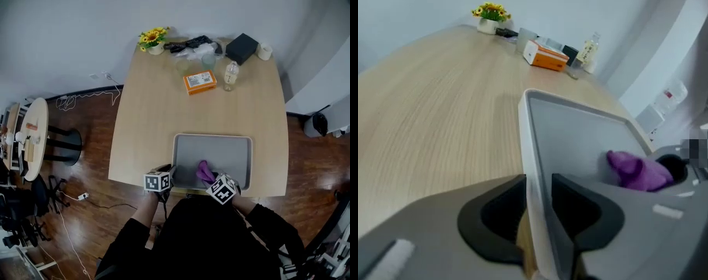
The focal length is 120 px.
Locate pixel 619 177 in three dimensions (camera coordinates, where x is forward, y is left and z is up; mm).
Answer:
(179, -150, -73)

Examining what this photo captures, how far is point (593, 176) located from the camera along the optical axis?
0.16m

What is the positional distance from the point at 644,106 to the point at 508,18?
1.59 meters

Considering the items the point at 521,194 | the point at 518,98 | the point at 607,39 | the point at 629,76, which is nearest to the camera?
the point at 521,194

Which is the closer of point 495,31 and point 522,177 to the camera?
point 522,177

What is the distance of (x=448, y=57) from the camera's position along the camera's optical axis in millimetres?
213

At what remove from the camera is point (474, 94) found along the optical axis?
0.598 ft

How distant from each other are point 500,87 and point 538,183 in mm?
196

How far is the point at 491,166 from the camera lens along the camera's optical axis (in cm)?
13.1

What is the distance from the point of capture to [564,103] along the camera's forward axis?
235 millimetres

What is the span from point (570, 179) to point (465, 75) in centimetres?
25.8

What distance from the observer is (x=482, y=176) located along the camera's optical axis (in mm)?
121

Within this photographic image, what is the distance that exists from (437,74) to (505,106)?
15.8 centimetres

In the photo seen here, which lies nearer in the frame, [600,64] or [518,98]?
[518,98]

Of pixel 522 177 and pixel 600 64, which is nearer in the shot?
pixel 522 177

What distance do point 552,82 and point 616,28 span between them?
0.93m

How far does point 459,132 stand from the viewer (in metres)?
0.14

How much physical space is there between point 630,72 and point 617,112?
0.76 m

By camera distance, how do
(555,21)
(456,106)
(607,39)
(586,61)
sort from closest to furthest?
(456,106) < (586,61) < (555,21) < (607,39)

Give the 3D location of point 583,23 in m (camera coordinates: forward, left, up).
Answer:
(0.535, -0.357, 0.808)

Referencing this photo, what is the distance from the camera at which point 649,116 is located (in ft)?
3.71

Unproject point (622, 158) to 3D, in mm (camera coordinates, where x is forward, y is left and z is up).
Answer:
(157, -138, -33)

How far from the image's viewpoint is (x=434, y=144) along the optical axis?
116 mm
